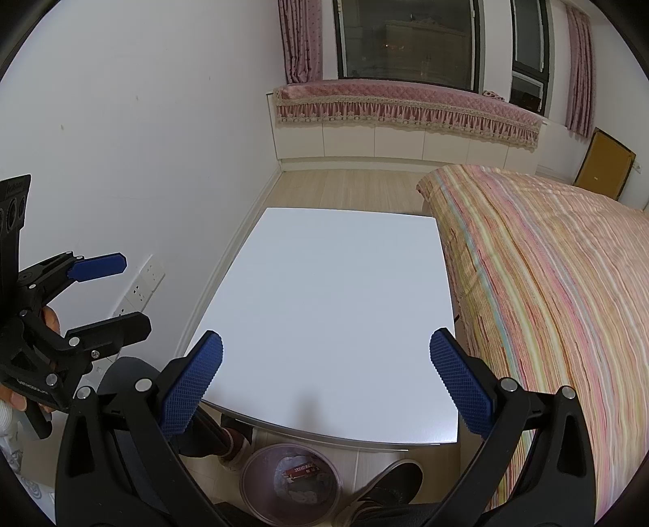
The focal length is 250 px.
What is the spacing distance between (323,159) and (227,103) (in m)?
0.868

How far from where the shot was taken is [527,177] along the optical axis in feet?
2.446

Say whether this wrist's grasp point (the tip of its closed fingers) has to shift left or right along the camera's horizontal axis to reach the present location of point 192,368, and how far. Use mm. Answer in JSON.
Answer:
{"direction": "left", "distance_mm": 50}

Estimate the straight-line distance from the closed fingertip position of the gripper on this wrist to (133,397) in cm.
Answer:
9.8

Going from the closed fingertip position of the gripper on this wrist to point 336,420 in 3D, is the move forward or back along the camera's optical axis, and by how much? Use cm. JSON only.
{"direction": "forward", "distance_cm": 9.4}

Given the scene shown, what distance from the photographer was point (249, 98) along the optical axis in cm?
111.8

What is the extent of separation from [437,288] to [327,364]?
0.188 metres

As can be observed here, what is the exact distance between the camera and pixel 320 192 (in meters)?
1.509

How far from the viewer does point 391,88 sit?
3.988 ft

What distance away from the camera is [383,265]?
37.3 centimetres

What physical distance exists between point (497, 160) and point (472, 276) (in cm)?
149.0

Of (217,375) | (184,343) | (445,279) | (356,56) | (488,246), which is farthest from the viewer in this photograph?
(356,56)

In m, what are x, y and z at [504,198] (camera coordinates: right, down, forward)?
(0.572, -0.205, 0.626)

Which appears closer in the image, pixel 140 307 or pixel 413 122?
pixel 140 307

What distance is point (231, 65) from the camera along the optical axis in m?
0.864

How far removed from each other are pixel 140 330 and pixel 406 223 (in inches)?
17.09

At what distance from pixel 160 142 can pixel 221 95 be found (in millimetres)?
461

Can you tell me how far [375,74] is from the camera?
1737 millimetres

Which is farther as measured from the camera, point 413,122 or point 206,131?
point 413,122

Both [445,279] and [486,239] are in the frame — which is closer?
[445,279]

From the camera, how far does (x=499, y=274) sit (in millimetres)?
459

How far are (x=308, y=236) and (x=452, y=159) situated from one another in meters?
1.559

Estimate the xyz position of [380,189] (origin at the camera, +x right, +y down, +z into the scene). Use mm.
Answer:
(348, -464, 1493)

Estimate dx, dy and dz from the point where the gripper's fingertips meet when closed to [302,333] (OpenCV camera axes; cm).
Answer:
(-2.8, 5.0, 17.5)

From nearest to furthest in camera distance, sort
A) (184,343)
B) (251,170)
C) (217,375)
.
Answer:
(217,375), (184,343), (251,170)

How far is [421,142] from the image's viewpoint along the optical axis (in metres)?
1.447

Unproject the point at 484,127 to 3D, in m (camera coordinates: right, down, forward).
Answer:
(1.078, -0.911, 1.242)
